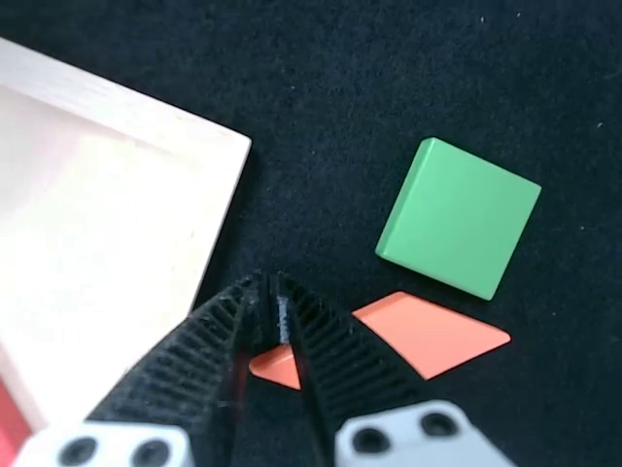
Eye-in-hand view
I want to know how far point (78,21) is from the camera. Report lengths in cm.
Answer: Roughly 11.5 centimeters.
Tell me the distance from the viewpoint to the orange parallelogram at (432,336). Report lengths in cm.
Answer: It's 12.6 centimeters away.
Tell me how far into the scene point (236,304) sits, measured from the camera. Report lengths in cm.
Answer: About 11.3 centimeters from the camera.
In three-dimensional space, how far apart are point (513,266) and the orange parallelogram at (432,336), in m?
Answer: About 0.035 meters.
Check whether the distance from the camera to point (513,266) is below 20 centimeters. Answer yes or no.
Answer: Yes.
